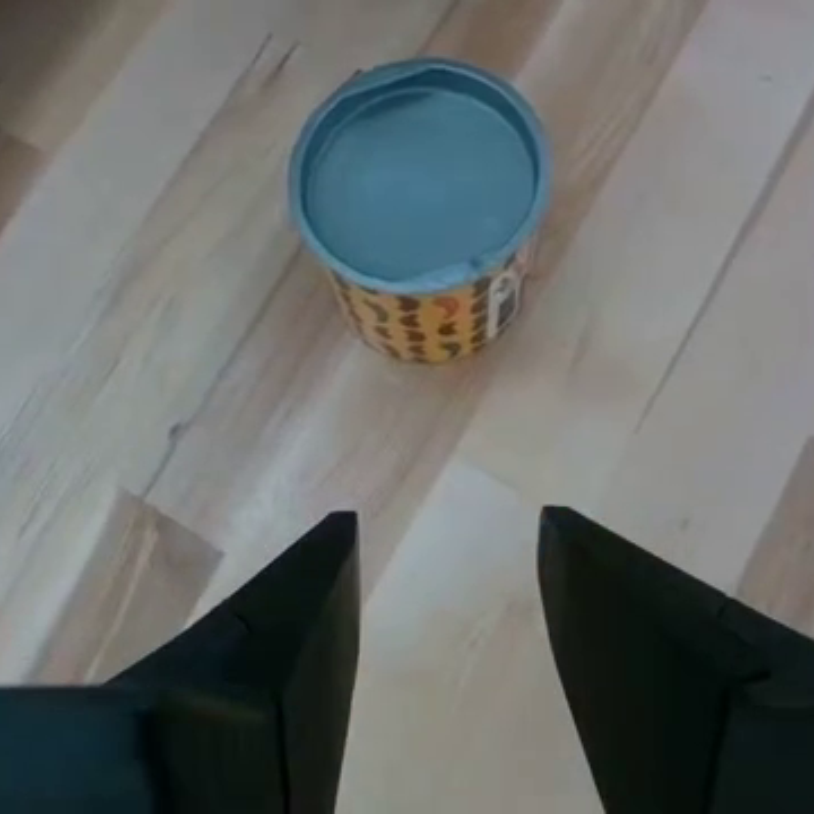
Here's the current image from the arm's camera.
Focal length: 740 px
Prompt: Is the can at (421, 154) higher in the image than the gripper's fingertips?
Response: yes

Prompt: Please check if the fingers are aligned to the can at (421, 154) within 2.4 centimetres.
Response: no

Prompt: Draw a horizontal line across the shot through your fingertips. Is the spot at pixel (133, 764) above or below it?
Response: below

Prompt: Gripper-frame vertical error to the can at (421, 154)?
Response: up by 5.4 centimetres

